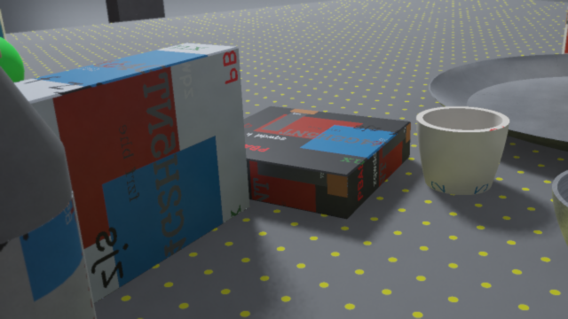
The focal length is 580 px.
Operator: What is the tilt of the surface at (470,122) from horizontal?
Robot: about 84 degrees
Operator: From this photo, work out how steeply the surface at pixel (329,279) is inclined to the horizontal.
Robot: about 0 degrees
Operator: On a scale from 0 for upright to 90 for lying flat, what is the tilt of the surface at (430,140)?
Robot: about 6 degrees
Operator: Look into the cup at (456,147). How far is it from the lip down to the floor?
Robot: about 34 millimetres
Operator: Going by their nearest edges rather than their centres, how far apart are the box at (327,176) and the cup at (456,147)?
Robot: about 14 millimetres
